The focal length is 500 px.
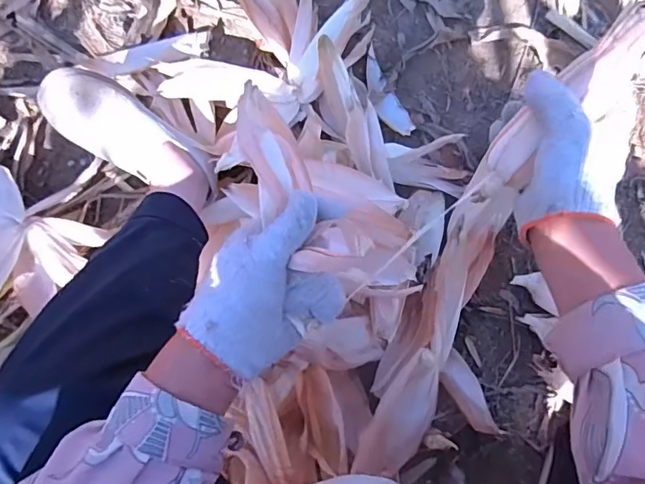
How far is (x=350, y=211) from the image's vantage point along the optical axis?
0.632 metres

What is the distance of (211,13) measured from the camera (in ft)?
2.945

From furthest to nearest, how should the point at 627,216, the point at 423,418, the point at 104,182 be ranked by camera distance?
the point at 104,182, the point at 627,216, the point at 423,418

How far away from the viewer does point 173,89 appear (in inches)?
28.46

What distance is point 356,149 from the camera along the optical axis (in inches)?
29.47

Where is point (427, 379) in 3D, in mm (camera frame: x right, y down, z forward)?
(137, 176, 656)

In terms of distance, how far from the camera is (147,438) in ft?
1.092

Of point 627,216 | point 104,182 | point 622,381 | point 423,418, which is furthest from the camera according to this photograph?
point 104,182

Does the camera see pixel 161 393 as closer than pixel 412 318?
Yes

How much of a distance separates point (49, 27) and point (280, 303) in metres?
0.803

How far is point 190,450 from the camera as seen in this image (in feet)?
1.148

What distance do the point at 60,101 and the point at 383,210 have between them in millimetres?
404

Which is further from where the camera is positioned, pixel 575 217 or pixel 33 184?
pixel 33 184

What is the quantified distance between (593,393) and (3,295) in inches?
28.90

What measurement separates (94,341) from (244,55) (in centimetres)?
60.2

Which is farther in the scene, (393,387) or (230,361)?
(393,387)

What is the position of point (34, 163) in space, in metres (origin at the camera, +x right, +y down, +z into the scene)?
(-0.464, -0.132, 0.864)

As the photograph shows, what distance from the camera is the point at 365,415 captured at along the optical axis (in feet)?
2.292

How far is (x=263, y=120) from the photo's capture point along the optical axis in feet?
1.249

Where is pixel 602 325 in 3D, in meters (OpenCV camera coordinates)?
(0.175, 0.052, 0.303)

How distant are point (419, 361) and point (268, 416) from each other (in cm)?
21.1

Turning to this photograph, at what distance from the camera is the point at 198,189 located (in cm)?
69.0

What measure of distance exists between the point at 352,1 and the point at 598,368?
591 millimetres
